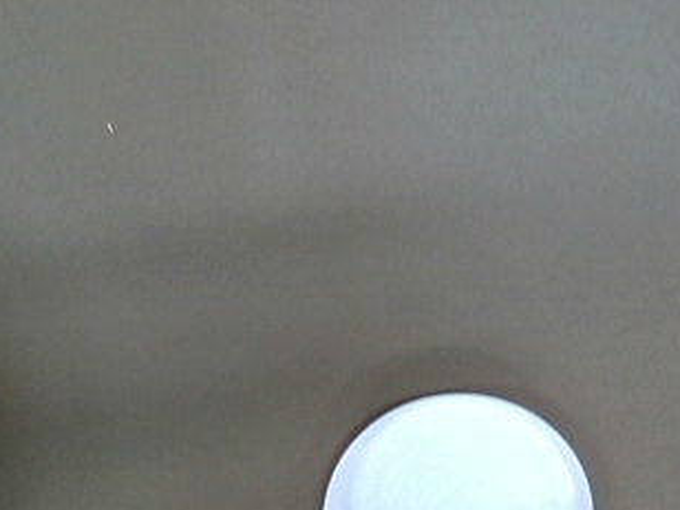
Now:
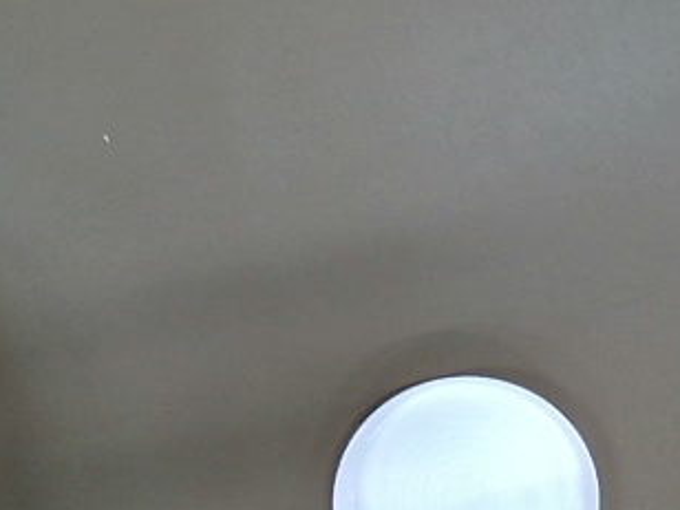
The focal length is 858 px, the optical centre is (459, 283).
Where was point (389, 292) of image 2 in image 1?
[393, 302]
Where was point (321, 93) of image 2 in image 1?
[335, 95]
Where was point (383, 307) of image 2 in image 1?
[385, 318]
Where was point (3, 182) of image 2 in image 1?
out of view
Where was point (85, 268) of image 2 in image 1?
[80, 259]
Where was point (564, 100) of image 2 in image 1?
[583, 118]
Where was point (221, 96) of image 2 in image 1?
[232, 91]
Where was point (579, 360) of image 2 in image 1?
[581, 383]
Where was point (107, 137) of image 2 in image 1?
[110, 126]
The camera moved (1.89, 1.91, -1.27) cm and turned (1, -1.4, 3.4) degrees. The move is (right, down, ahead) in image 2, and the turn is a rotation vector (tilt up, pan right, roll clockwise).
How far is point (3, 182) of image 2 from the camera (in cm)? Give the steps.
In image 1: out of view, so can't triangulate
Depth by eye ≈ 57.0 cm
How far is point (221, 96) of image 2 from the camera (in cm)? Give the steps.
In image 1: (232, 91)
Lens distortion: small
Without the rotation = (232, 91) rotated by (-1, 1.4, -3.4) degrees = (245, 121)
Disparity in y = 121 − 96 = 25 px
Pixels from centre = 121 − 283 = -162 px
Depth = (focal length × move down − pixels from centre × move ahead) ÷ disparity = (858 × 1.91 − (-162) × (-1.27)) ÷ 25 = (1638.78 − 205.74) ÷ 25 = 1433.04 ÷ 25 = 57.3 cm
